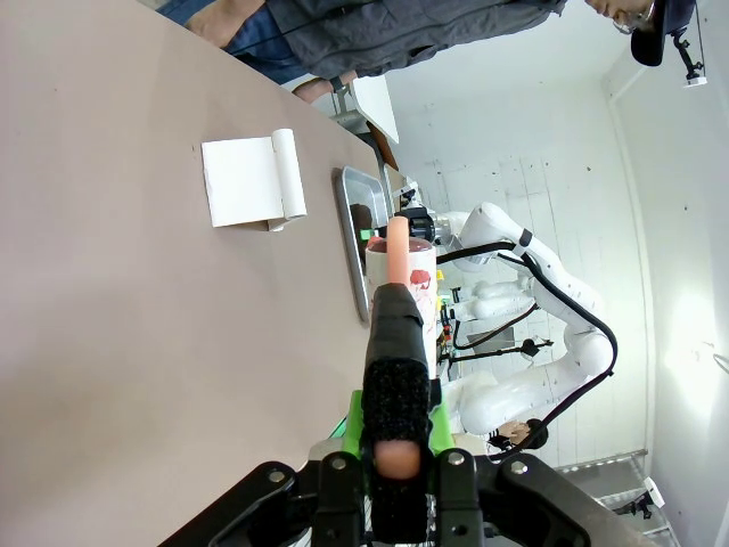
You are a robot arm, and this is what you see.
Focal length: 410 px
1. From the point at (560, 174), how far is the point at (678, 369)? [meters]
1.99 metres or so.
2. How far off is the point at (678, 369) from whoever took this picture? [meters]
Approximately 2.64 metres.
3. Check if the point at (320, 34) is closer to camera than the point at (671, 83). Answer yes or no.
yes
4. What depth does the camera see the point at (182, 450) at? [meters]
Looks like 0.34 metres.
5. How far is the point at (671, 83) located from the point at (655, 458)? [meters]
3.33 metres or so.
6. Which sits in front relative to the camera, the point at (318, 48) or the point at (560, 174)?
The point at (318, 48) is nearer.
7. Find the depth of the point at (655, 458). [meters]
Around 3.06 metres.
